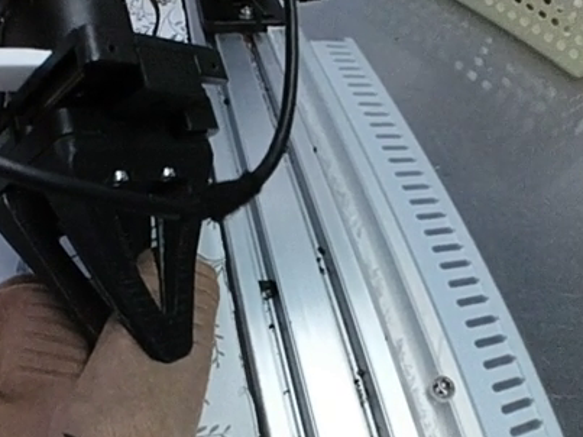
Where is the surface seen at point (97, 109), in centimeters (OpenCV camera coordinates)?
(-6.0, -3.4, 14.3)

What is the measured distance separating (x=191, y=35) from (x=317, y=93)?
0.392ft

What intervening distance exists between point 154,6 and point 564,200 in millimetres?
356

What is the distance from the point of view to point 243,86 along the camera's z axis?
32.1 cm

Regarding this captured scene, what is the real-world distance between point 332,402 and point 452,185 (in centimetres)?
15.2

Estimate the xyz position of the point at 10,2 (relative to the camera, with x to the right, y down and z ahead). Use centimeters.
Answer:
(-10.4, -8.2, 15.2)

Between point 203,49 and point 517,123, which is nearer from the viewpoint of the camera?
point 203,49

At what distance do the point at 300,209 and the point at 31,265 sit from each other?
13.9cm

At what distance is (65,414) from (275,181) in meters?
0.17

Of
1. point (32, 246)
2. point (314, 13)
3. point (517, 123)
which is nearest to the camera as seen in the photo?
point (32, 246)

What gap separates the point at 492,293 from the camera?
23.1 centimetres

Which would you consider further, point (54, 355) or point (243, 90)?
point (243, 90)

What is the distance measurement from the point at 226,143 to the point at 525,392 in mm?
206

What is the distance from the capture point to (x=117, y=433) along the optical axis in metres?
0.13

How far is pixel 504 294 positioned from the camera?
231 mm

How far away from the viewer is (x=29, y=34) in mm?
149

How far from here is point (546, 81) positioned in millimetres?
391

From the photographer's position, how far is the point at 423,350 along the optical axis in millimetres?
206

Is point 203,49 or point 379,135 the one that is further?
point 379,135

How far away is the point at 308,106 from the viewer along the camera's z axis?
310 millimetres

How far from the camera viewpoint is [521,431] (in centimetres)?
18.3

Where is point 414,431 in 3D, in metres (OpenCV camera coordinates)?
(0.050, 0.085, 0.181)

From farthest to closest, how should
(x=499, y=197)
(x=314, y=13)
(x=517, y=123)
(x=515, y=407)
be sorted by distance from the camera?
1. (x=314, y=13)
2. (x=517, y=123)
3. (x=499, y=197)
4. (x=515, y=407)
